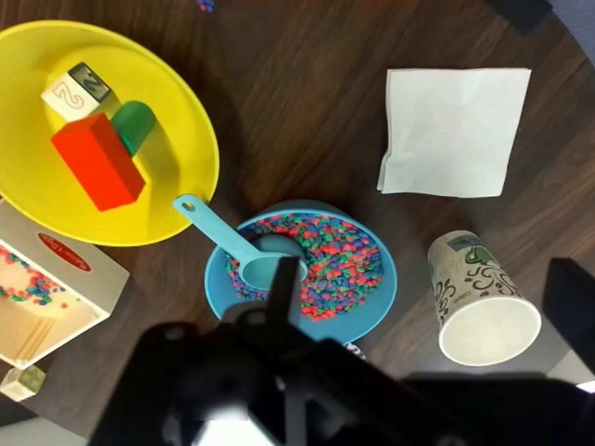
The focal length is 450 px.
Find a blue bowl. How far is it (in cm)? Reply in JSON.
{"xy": [351, 324], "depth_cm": 46.9}
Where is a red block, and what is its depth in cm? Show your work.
Pixel: (87, 141)
Edges: (77, 178), (125, 147)
Size in pixels = √((125 - 77)² + (178 - 147)²) = 57 px
Actual size ≈ 3.8 cm
Depth = focal length × actual size / size in pixels = 450 × 3.8 / 57 = 30.0 cm
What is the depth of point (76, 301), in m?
0.496
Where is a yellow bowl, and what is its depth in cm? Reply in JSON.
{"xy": [9, 124], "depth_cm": 34.5}
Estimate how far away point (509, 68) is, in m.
0.378
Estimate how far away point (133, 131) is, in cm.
34.5
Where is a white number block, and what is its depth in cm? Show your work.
Pixel: (78, 91)
Edges: (57, 112), (95, 74)
Size in pixels = √((95 - 57)² + (112 - 74)²) = 54 px
Actual size ≈ 4.0 cm
Depth = focal length × actual size / size in pixels = 450 × 4.0 / 54 = 33.3 cm
